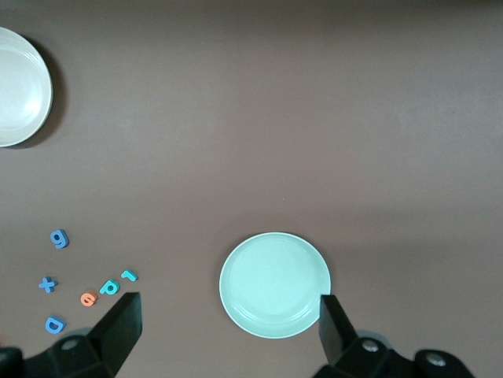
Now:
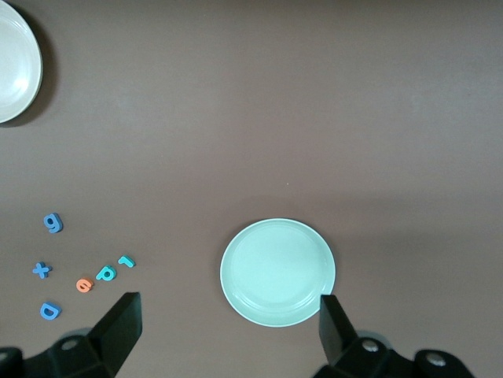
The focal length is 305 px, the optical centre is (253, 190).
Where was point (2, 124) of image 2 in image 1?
[15, 145]
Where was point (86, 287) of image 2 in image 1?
[89, 301]
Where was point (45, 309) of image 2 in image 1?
[50, 323]
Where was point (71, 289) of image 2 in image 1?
[76, 303]
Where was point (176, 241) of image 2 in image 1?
[177, 255]
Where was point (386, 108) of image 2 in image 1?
[375, 126]
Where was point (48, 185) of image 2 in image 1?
[55, 203]
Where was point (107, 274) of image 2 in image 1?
[110, 288]
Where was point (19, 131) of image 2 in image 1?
[29, 152]
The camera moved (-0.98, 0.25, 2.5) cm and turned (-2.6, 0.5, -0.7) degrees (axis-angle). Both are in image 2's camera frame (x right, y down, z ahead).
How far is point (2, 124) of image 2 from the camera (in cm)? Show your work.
Same point in image 1: (15, 145)
Lens distortion: small
Corrected for the turn = (15, 145) rotated by (2.6, -0.5, 0.7) degrees = (9, 127)
Shift in x = 9 - 2 = 7 px, too small to triangulate
Depth by eye ≈ 51.3 cm
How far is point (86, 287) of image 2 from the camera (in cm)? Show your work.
Same point in image 1: (89, 301)
Lens distortion: small
Corrected for the turn = (89, 301) rotated by (2.6, -0.5, 0.7) degrees = (87, 284)
Shift in y = 284 - 287 = -3 px, too small to triangulate
Depth by eye ≈ 55.1 cm
